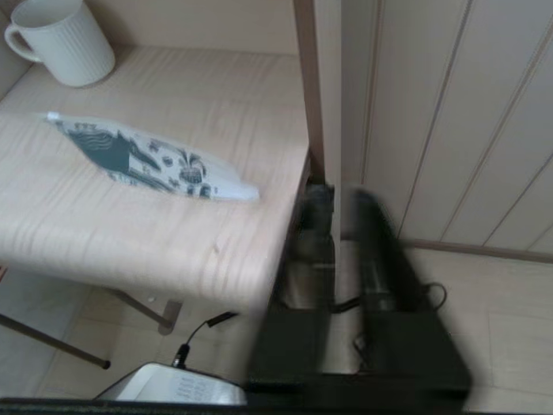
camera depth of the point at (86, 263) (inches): 17
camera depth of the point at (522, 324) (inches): 40
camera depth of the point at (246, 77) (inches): 22
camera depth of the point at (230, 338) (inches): 45
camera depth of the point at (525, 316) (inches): 40
